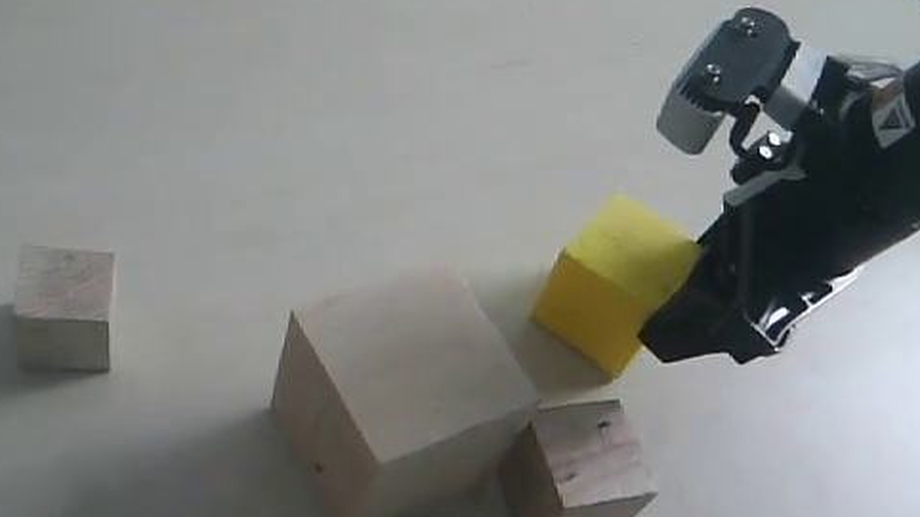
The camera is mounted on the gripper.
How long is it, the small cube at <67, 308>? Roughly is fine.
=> Around 55mm.
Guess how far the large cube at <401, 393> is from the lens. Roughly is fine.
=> Around 375mm.
